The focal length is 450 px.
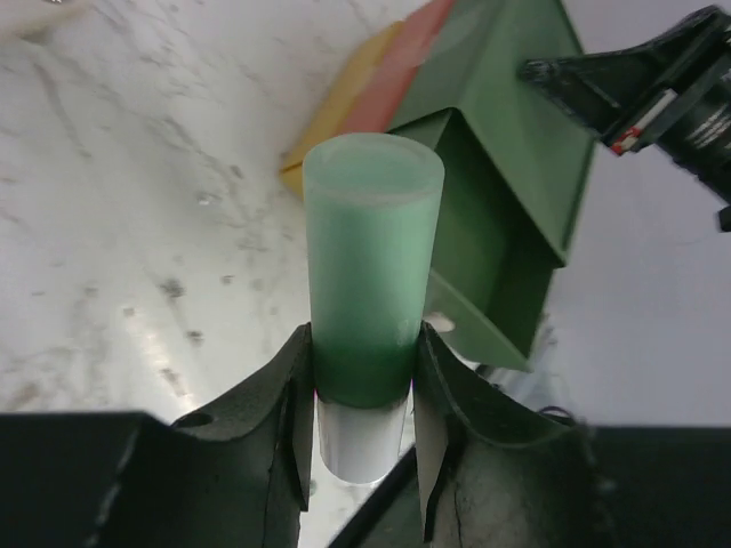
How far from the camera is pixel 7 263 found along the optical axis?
0.30 metres

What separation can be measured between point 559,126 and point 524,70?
0.07 m

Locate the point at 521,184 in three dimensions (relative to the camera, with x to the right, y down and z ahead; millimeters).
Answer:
(114, -70, 342)

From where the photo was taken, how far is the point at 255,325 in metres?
0.42

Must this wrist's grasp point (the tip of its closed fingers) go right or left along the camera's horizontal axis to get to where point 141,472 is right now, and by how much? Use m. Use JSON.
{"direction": "left", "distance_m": 0.016}

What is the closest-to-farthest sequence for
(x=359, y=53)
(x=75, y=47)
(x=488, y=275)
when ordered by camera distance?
1. (x=75, y=47)
2. (x=488, y=275)
3. (x=359, y=53)

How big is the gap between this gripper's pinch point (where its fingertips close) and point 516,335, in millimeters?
260

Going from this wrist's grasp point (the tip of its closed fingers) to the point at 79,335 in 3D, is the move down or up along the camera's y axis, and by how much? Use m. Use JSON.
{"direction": "down", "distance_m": 0.024}

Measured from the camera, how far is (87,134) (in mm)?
332

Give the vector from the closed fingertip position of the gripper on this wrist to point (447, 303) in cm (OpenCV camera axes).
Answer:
(5.2, 0.0, 15.4)

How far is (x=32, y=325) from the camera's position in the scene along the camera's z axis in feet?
1.00

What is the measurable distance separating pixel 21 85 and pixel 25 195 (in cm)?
7.6

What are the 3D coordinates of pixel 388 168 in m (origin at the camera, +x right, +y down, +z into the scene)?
(0.004, -0.024, 0.098)

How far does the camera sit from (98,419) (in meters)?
0.03

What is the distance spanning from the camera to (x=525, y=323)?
0.38 metres

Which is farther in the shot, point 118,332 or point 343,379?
point 118,332

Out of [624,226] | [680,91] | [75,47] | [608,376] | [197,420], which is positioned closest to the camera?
[197,420]

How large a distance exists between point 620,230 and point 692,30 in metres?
0.44

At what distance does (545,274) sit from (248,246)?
271 mm

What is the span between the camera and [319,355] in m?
0.12

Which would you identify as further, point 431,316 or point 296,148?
point 296,148

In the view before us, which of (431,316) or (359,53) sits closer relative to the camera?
(431,316)

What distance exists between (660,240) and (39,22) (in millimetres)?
750

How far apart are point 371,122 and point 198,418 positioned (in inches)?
12.29

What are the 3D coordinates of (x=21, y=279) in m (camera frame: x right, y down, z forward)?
(-0.239, 0.002, 0.301)

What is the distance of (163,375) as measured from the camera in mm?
362

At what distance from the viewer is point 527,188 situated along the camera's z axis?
13.69 inches
